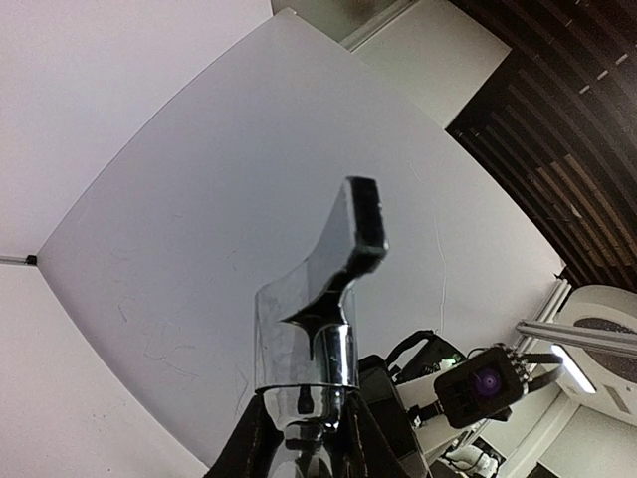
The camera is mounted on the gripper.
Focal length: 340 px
If I'm looking through this camera, how far away is the spot at (56, 446)?
[1] 35.2 cm
[2] 24.8 cm
[3] 50.0 cm

[1]

What is the Euclidean distance between the spot at (545, 215) and the spot at (56, 446)?
[1] 474.0 cm
[2] 282.7 cm

[2]

Does the spot at (545, 215) fall at a range of less than 390 cm from the camera?
[1] Yes
[2] No

[1]

Let me know the depth of the spot at (510, 190).
[1] 227.4 cm
[2] 383.0 cm
[3] 80.2 cm
[4] 135.1 cm

[1]

What's the z-distance of the spot at (174, 423) from the camera?
[1] 37.1 cm
[2] 65.4 cm

[2]

From where this photo was taken, how far away is the spot at (81, 319)?
[1] 196.7 cm
[2] 68.1 cm
[3] 115.7 cm

[2]

How much further from the lens than the spot at (528, 327) is the spot at (596, 280)?
[1] 52.3 cm
[2] 84.2 cm
[3] 135.5 cm
[4] 218.1 cm

[3]

What's the distance between the spot at (81, 319) and the spot at (596, 280)?
[1] 315.6 cm
[2] 148.0 cm

[1]

